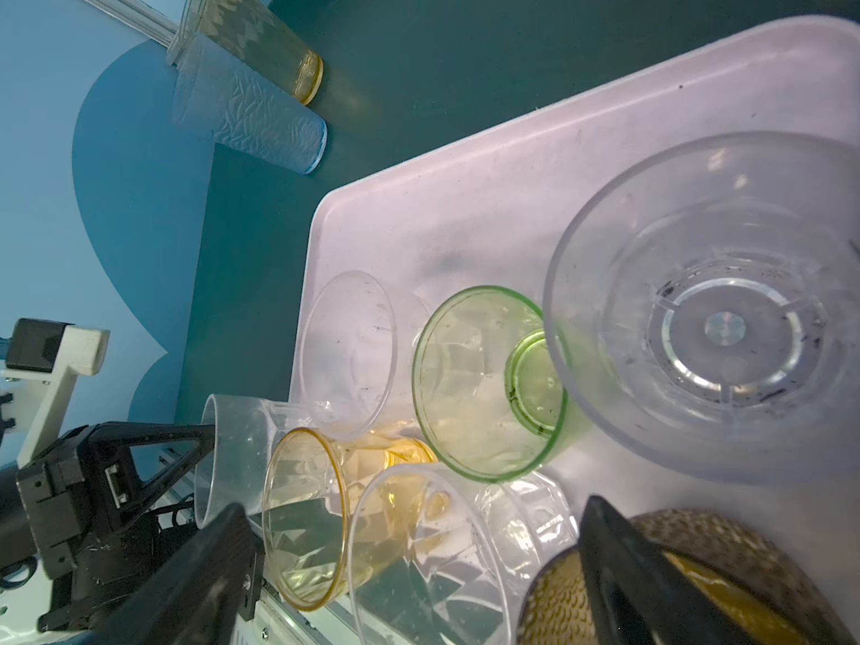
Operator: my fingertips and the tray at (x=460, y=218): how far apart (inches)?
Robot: 8.4
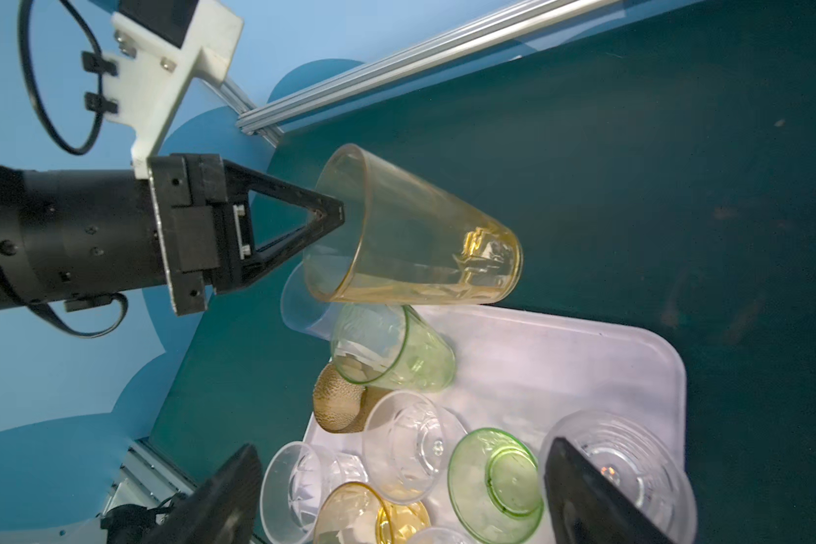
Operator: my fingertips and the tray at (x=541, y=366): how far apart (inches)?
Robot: 11.4
